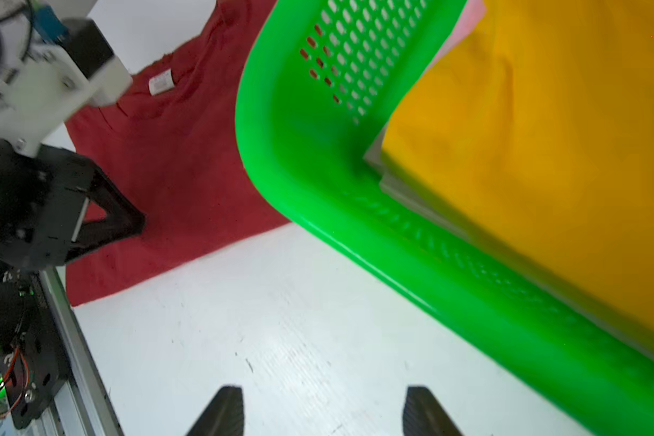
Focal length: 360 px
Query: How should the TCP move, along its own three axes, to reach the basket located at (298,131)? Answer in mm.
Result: Left: 10 mm, up: 31 mm, forward: 127 mm.
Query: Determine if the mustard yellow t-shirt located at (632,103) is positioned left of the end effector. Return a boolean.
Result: False
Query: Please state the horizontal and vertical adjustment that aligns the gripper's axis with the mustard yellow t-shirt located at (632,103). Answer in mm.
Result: Right: 121 mm, up: 57 mm.
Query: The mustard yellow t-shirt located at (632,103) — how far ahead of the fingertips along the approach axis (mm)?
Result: Roughly 78 mm.
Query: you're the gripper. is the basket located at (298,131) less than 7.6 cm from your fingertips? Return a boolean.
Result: False
